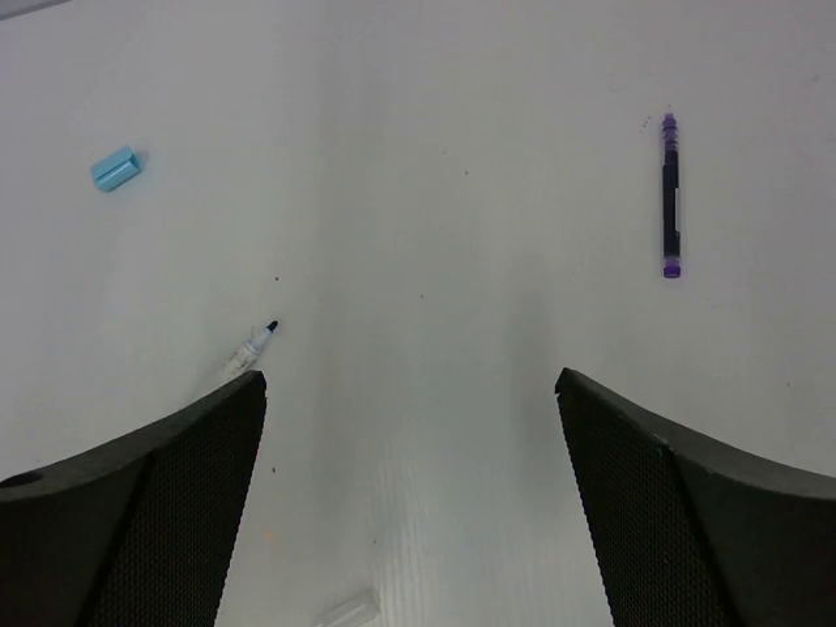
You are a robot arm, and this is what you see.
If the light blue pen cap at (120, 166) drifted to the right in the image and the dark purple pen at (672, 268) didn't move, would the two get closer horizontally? Yes.
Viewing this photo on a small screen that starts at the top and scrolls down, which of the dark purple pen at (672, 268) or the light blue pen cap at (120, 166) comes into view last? The dark purple pen.
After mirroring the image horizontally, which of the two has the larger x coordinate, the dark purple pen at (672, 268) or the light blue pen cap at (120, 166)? The light blue pen cap.
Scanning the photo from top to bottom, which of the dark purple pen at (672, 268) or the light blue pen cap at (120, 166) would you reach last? The dark purple pen.
